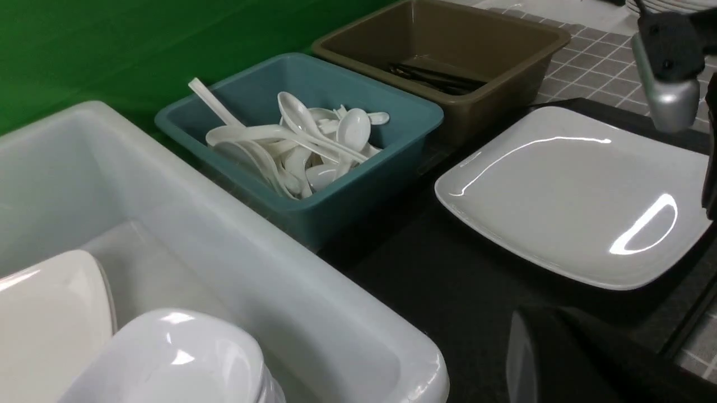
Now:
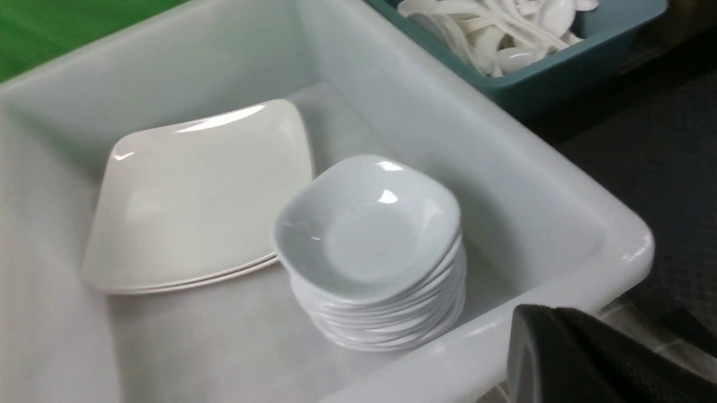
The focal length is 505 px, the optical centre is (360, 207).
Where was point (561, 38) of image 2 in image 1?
[361, 151]
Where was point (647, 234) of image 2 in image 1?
[438, 355]
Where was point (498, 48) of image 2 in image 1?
[307, 167]
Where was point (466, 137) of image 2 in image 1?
[265, 272]
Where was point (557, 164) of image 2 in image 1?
[348, 291]
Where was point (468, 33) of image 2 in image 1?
[277, 156]
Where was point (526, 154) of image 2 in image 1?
[318, 285]
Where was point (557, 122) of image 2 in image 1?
[371, 230]
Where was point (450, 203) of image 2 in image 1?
[253, 349]
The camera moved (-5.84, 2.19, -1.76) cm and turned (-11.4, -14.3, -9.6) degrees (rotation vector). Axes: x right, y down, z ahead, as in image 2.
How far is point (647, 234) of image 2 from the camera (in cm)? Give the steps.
In image 1: (438, 355)
Lens distortion: small
With the camera's turn undone = (438, 355) rotated by (11.4, 14.3, 9.6) degrees = (550, 278)
Parallax in x = 550 − 647 = -97 px
Pixels from centre = 550 − 360 = 190 px
Depth = (focal length × move right − pixels from centre × move ahead) ÷ parallax = (505 × (-5.84) − 190 × (-1.76)) ÷ (-97) = (-2949.2 − (-334.4)) ÷ (-97) = -2614.8 ÷ (-97) = 27.0 cm
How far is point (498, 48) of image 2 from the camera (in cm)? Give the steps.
In image 1: (307, 167)
Lens distortion: small
With the camera's turn undone = (307, 167) rotated by (11.4, 14.3, 9.6) degrees = (451, 64)
Parallax in x = 451 − 498 = -47 px
Pixels from centre = 451 − 360 = 91 px
Depth = (focal length × move right − pixels from centre × move ahead) ÷ parallax = (505 × (-5.84) − 91 × (-1.76)) ÷ (-47) = (-2949.2 − (-160.16)) ÷ (-47) = -2789.04 ÷ (-47) = 59.3 cm
